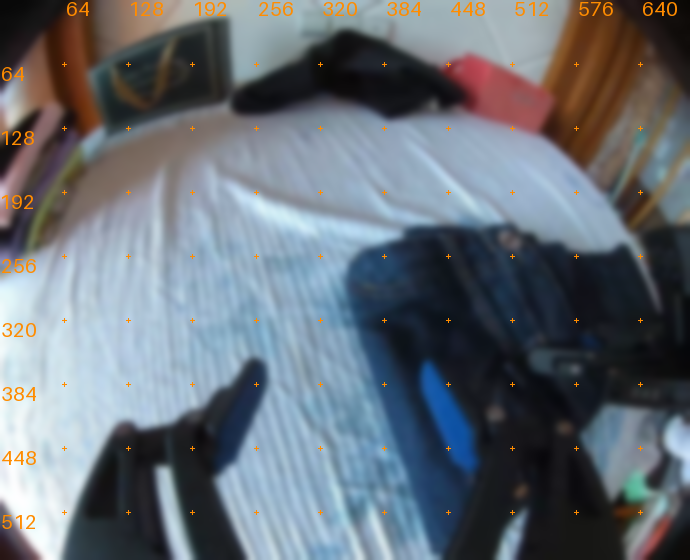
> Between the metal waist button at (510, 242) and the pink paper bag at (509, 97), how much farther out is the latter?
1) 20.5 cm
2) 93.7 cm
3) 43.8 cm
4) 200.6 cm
1
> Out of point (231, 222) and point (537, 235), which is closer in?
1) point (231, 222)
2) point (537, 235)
1
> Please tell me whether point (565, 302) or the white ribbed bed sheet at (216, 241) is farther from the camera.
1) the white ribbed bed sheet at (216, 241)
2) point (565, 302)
1
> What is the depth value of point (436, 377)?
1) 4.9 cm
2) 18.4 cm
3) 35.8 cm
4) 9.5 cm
4
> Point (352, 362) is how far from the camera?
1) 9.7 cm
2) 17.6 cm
2
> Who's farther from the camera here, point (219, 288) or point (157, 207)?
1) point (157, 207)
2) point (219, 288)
1
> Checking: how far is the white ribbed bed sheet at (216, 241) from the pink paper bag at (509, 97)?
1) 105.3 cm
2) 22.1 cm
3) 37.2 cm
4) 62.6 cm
4
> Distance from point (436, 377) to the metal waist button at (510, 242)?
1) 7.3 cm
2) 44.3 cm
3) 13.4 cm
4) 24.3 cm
3
